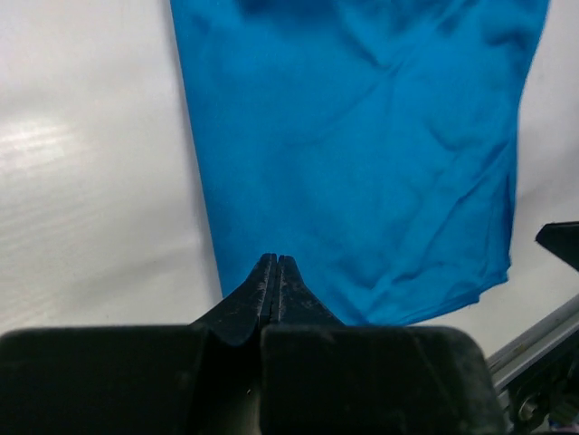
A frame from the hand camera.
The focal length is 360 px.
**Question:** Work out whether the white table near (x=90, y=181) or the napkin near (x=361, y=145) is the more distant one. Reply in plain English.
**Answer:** Measured from the camera, the farther of the white table near (x=90, y=181) and the napkin near (x=361, y=145) is the napkin.

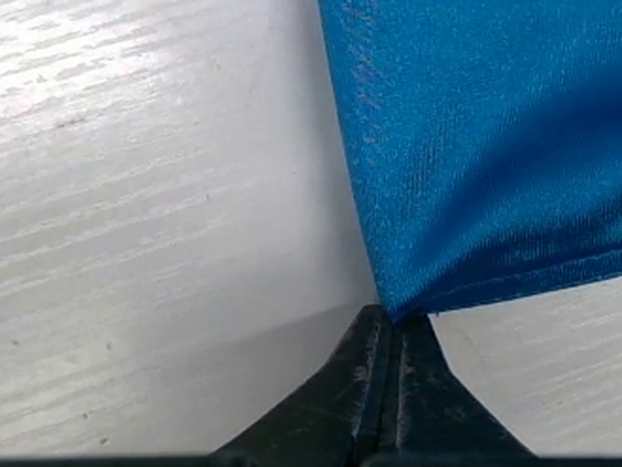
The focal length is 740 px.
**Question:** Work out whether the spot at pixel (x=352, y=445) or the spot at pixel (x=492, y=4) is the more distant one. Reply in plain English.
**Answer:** Measured from the camera, the farther of the spot at pixel (x=352, y=445) and the spot at pixel (x=492, y=4) is the spot at pixel (x=492, y=4).

